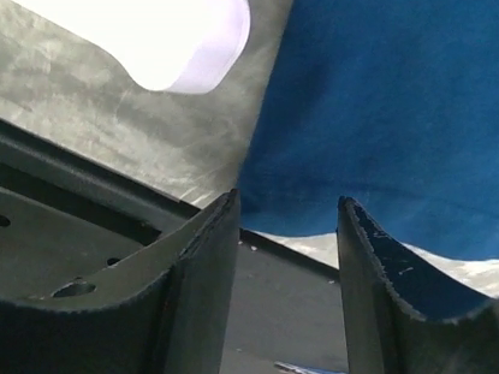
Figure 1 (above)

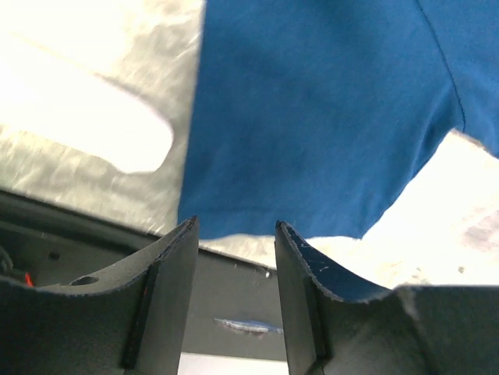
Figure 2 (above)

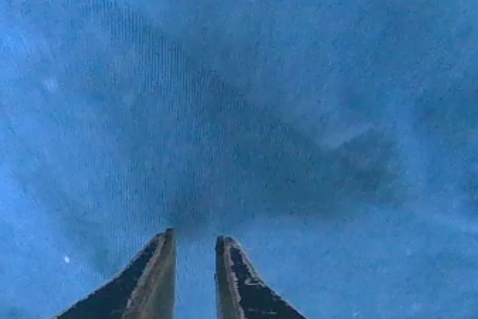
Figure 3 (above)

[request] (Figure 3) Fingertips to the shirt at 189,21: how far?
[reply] Roughly 5.9 centimetres.
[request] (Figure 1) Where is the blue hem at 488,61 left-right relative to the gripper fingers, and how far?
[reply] Right by 6.0 centimetres.
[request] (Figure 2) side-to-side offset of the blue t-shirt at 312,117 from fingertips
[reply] Right by 4.4 centimetres.
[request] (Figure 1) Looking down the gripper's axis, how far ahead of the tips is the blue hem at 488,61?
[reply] Roughly 2.7 centimetres.
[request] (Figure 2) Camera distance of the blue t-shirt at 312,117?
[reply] Roughly 18.8 centimetres.
